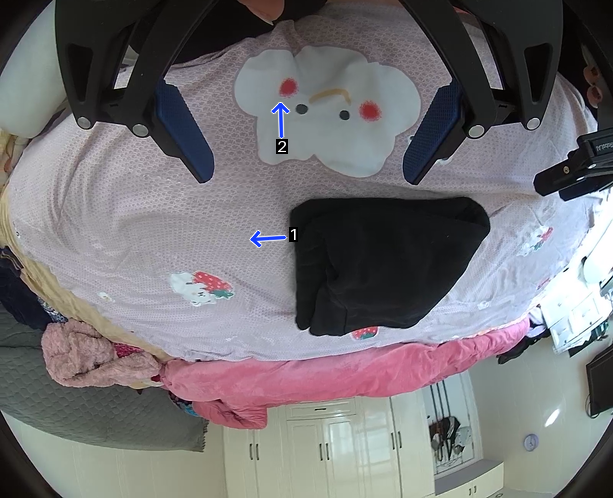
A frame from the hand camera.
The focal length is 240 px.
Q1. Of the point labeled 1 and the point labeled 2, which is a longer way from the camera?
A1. the point labeled 1

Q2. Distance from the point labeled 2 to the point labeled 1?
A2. 13cm

